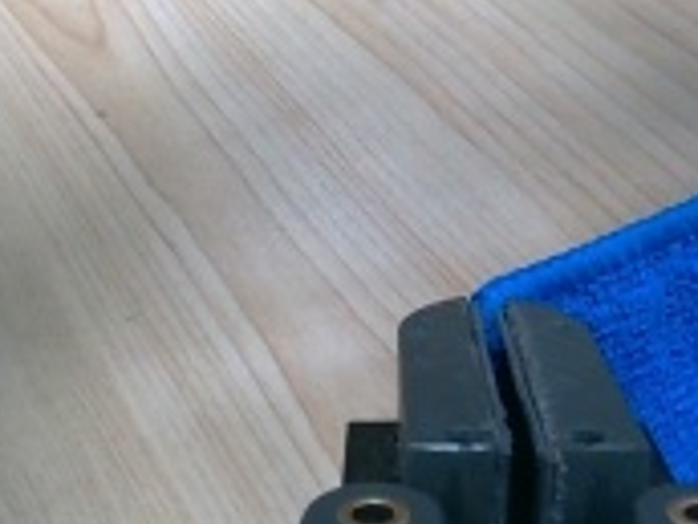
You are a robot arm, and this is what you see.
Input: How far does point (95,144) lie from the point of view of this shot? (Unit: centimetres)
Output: 22
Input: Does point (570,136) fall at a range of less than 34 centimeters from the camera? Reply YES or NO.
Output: YES.
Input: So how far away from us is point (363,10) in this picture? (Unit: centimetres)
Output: 24
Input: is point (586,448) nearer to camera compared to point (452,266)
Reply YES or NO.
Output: YES.
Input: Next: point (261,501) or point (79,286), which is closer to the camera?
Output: point (261,501)
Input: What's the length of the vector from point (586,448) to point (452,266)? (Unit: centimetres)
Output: 11
